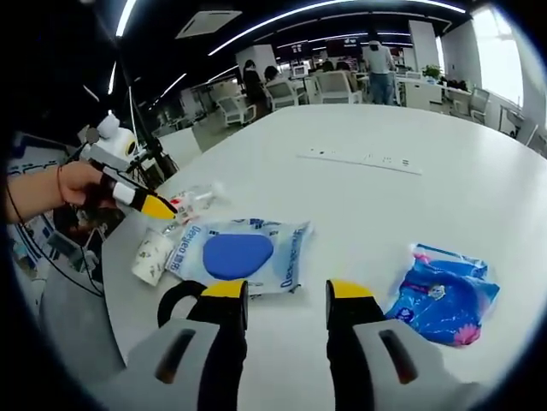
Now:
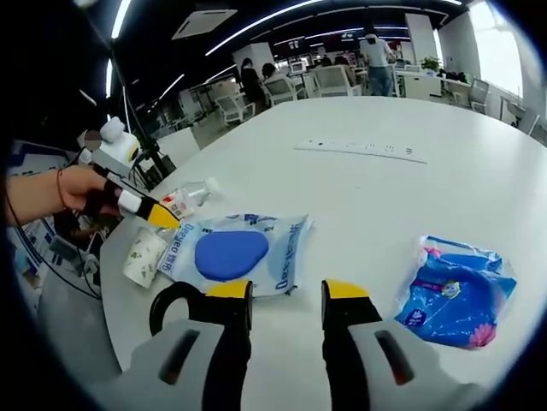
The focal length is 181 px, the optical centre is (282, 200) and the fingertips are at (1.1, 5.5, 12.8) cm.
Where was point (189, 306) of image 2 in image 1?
[195, 303]
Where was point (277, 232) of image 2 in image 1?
[281, 236]
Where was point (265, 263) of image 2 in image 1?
[270, 264]
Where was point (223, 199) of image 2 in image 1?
[229, 204]
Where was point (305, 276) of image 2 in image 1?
[307, 277]
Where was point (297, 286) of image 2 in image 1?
[300, 285]
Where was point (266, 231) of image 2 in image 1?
[271, 235]
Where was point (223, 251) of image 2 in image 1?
[230, 252]
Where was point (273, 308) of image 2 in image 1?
[277, 306]
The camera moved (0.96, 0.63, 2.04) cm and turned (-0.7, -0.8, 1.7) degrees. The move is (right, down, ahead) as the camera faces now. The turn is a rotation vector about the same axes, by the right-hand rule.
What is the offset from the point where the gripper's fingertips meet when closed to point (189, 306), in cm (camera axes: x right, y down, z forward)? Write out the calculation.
In image 1: (195, 303)
Lens distortion: too large to triangulate
Depth ≈ 16.6 cm
Right of the camera ≈ -11.0 cm
Down from the camera ≈ 12.6 cm
Offset = (right, down, depth) − fingertips = (-11.0, 12.6, 16.6) − (1.1, 5.5, 12.8) = (-12.1, 7.1, 3.8) cm
Between the fingers? no
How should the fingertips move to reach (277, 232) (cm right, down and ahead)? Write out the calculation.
In image 1: (281, 236)
Lens distortion: small
Without the rotation = (281, 236) rotated by (0.7, 0.8, -1.7) degrees = (285, 234)
Shift in x = 285 − 277 = 8 px, too small to triangulate
Depth ≈ 21.6 cm
Right of the camera = (x − centre x) × depth ÷ focal length = (277 − 282) × 21.6 ÷ 181 = -0.6 cm
Down from the camera = (y − centre y) × depth ÷ focal length = (232 − 200) × 21.6 ÷ 181 = 3.8 cm
Offset = (right, down, depth) − fingertips = (-0.6, 3.8, 21.6) − (1.1, 5.5, 12.8) = (-1.7, -1.7, 8.8) cm
Between the fingers? no
